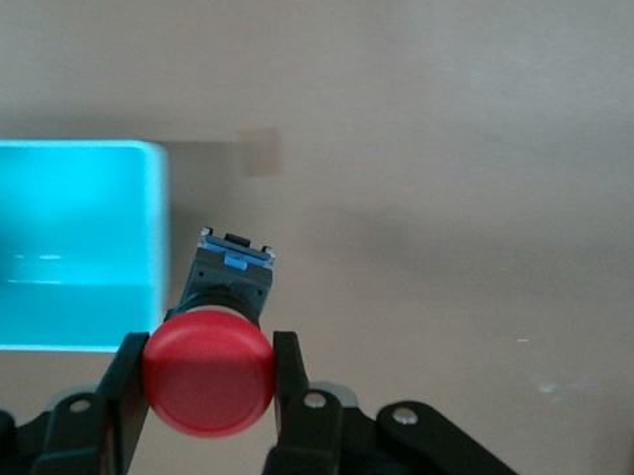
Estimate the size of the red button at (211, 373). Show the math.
True size ≈ 3.6 cm
Opposite edges: (142, 373), (272, 373)
Size in the image = 272 − 142 = 130 px
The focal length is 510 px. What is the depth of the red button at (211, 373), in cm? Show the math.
Depth = focal length × true size ÷ size in the image = 510 × 3.6 ÷ 130 = 14.1 cm
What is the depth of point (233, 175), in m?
0.315
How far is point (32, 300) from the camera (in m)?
0.305
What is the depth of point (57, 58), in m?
0.306
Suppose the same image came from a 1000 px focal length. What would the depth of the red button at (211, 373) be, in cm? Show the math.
Depth = focal length × true size ÷ size in the image = 1000 × 3.6 ÷ 130 = 27.7 cm
